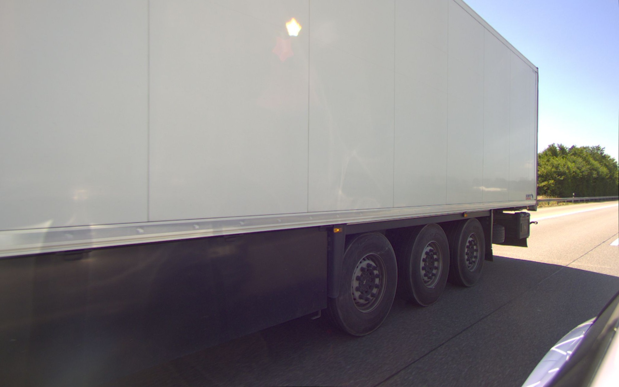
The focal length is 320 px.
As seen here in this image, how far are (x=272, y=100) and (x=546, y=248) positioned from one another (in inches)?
341

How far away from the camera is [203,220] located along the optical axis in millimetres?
1919

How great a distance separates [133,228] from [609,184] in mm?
98652

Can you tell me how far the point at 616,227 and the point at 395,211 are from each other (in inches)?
596

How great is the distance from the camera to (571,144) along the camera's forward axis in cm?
5477

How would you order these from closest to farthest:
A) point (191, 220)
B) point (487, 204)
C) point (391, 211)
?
point (191, 220) → point (391, 211) → point (487, 204)

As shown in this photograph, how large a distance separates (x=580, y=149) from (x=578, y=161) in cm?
612

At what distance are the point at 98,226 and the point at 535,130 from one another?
7879mm

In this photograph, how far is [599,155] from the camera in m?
66.5

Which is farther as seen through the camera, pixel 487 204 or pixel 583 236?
pixel 583 236

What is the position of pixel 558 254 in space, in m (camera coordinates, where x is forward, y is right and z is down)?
(7.41, 5.87, 1.44)

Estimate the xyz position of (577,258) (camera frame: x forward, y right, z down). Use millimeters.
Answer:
(7011, 5960, 1443)

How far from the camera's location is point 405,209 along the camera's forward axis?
3428mm

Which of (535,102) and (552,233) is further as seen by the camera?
(552,233)

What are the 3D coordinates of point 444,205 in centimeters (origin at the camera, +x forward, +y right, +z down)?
(409, 178, 19)

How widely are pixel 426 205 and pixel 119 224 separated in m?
3.12

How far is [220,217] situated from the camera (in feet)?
6.53

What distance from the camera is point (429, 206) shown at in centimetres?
382

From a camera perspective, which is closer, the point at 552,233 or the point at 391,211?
the point at 391,211

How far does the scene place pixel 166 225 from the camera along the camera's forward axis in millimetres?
1811

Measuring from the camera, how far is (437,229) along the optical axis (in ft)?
22.7

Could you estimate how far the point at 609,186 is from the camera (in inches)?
2835

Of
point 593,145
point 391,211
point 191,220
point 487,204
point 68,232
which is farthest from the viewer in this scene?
point 593,145
